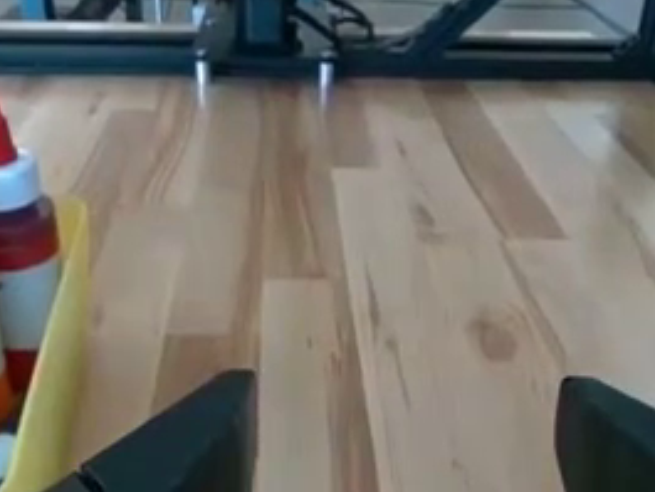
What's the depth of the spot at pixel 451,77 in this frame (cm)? 74.1 cm.
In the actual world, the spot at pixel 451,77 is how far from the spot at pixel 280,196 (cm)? 29.9 cm.
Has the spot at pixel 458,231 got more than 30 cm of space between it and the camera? Yes.
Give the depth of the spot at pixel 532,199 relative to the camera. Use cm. 51.5 cm.
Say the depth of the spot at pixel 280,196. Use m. 0.508 m.
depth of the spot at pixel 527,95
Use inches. 27.7 in.
